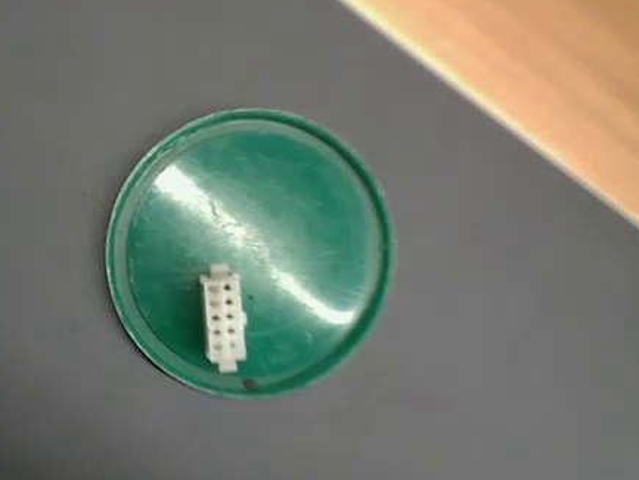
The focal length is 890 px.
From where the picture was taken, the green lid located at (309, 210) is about 29.0 centimetres away.
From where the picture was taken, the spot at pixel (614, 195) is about 31.3 centimetres away.
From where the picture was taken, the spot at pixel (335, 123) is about 29.5 centimetres away.
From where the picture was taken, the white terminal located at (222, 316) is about 26.7 centimetres away.
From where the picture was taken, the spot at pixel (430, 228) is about 30.0 centimetres away.
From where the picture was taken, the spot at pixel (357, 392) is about 29.4 centimetres away.
